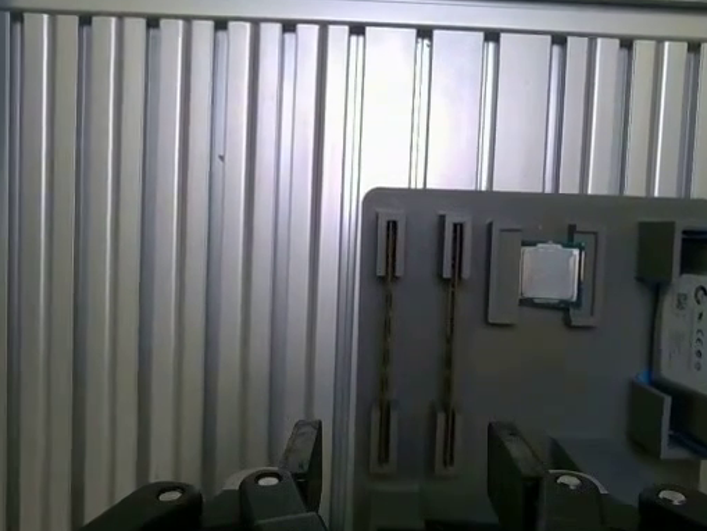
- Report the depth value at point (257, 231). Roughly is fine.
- 13 inches
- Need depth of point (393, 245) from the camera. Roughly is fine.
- 12 inches
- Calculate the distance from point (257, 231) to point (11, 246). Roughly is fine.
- 6 inches
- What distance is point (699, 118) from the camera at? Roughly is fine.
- 12 inches
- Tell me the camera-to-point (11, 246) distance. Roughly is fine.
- 13 inches
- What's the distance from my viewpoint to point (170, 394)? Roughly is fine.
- 13 inches
